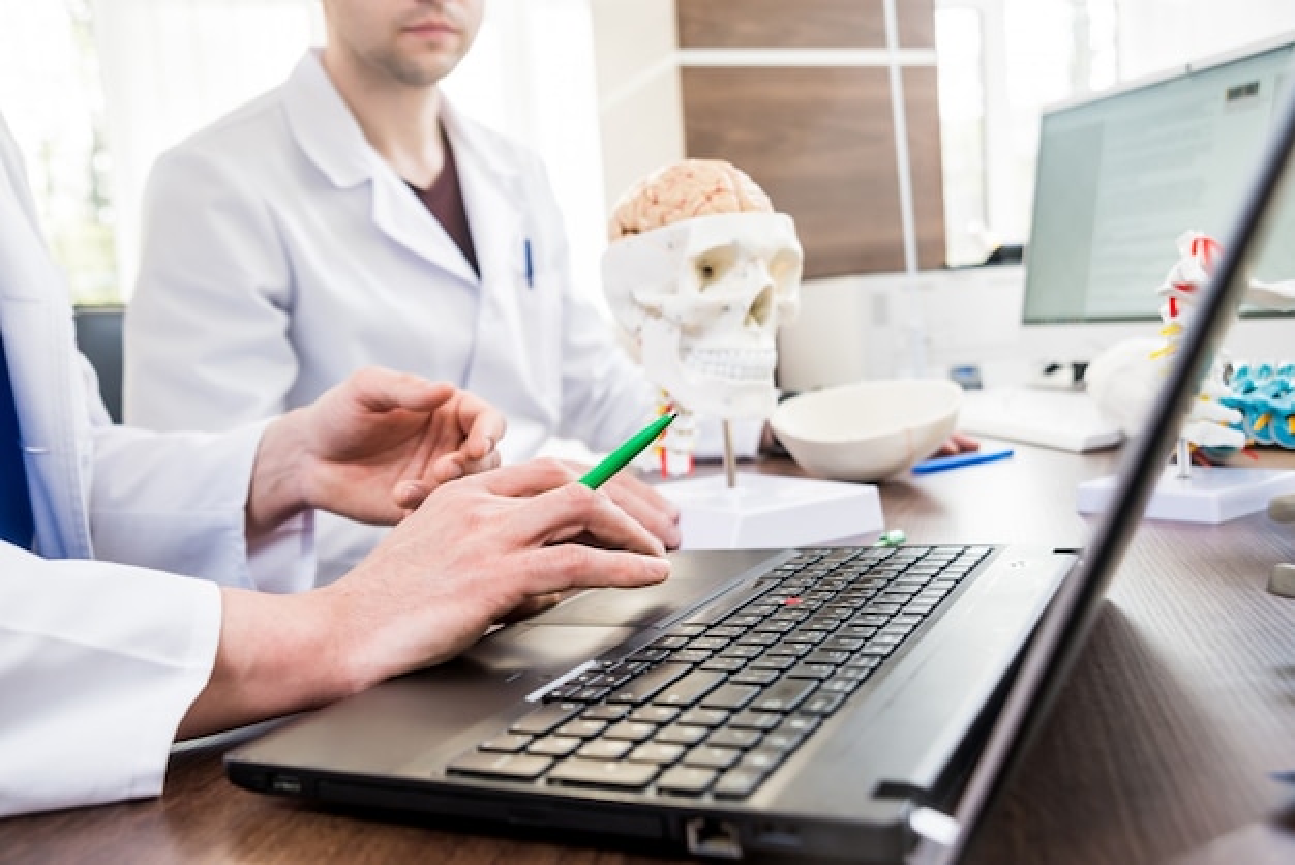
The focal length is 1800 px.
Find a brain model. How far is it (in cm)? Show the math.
Pixel: (685, 195)
Edge pixels: (613, 212), (754, 183)
Span in pixels = √((754 - 613)² + (212 - 183)²) = 144 px
Physical span ≈ 11.5 cm
Depth = focal length × physical span / span in pixels = 1800 × 11.5 / 144 = 143.8 cm
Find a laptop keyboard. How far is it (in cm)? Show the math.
Pixel: (731, 679)
Edge pixels: (449, 770), (987, 551)
Span in pixels = √((987 - 449)² + (770 - 551)²) = 581 px
Physical span ≈ 30.0 cm
Depth = focal length × physical span / span in pixels = 1800 × 30.0 / 581 = 92.9 cm
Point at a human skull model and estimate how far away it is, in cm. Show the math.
Pixel: (704, 286)
Edge pixels: (681, 162), (729, 419)
Span in pixels = √((729 - 681)² + (419 - 162)²) = 261 px
Physical span ≈ 20.7 cm
Depth = focal length × physical span / span in pixels = 1800 × 20.7 / 261 = 142.8 cm
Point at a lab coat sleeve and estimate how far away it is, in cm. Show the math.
Pixel: (207, 301)
Edge pixels: (207, 154), (207, 429)
Span in pixels = 429 - 154 = 275 px
Physical span ≈ 26.6 cm
Depth = focal length × physical span / span in pixels = 1800 × 26.6 / 275 = 174.1 cm
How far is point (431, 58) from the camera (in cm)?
179.9
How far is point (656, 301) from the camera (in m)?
1.43
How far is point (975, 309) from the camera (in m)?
2.29
